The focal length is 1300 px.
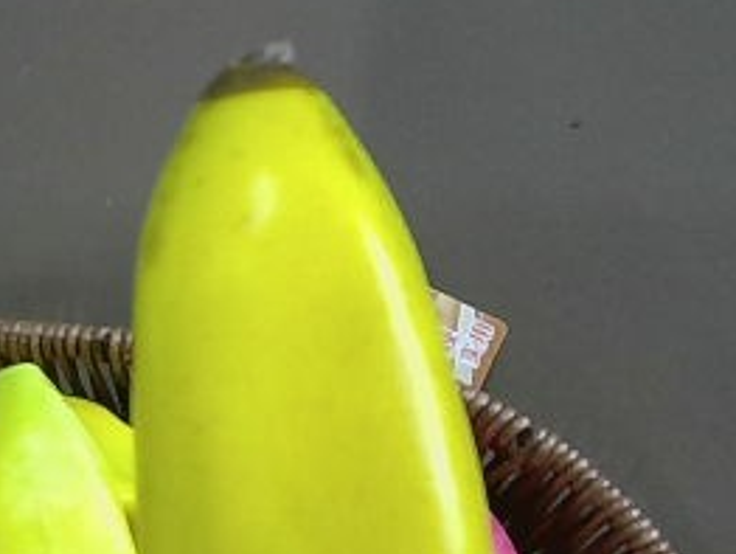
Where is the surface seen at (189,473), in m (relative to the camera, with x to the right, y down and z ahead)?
(-0.017, 0.019, 0.125)

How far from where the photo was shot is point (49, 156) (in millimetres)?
383

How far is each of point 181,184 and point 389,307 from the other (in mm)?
29

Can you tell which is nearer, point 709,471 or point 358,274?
point 358,274

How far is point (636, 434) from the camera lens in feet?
1.109

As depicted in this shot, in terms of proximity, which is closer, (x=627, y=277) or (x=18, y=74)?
(x=627, y=277)

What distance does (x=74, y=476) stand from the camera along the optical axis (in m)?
0.264

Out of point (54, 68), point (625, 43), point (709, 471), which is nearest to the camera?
point (709, 471)

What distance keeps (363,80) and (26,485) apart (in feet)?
0.526

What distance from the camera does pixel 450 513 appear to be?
12.1cm

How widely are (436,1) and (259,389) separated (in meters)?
0.261

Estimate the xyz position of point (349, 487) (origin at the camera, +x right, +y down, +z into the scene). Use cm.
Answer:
(-0.2, 1.9, 12.0)

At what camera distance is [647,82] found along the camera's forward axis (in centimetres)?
35.3

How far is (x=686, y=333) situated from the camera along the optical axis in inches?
13.38

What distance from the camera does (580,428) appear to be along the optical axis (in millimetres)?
341

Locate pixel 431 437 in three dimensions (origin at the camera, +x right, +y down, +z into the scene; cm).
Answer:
(0.6, 1.5, 12.3)

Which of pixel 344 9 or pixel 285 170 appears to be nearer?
pixel 285 170

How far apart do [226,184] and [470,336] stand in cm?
21.6

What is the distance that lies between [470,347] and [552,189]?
0.048m

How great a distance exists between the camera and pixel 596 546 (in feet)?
0.978

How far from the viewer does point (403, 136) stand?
36.3 cm

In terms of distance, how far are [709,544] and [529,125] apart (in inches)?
4.63

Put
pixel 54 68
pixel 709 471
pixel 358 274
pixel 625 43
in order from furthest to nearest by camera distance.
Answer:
pixel 54 68 > pixel 625 43 > pixel 709 471 > pixel 358 274
